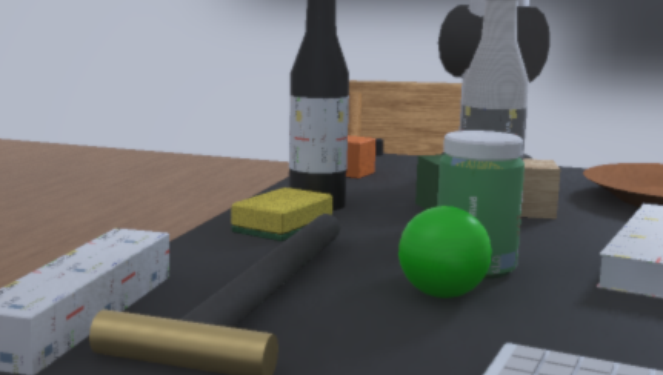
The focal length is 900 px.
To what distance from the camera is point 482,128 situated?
2.765ft

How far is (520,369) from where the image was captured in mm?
498

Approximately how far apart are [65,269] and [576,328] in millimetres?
343

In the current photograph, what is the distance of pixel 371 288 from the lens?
681 mm

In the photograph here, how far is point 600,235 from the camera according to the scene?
2.789 feet

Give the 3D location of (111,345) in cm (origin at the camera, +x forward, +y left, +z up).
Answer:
(52.7, 13.0, -9.3)

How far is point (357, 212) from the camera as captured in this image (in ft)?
2.996

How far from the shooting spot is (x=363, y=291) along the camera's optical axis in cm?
67.3

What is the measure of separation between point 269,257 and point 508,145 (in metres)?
0.199

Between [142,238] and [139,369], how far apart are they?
0.527 ft

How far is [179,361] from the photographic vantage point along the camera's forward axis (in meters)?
0.517

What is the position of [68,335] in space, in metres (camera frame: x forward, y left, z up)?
(0.543, 0.161, -0.091)

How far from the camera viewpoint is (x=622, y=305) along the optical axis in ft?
2.166

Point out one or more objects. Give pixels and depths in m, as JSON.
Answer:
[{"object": "sponge", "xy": [279, 212], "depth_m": 0.796}, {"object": "box", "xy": [62, 301], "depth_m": 0.533}, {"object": "jar", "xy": [486, 188], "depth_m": 0.689}]
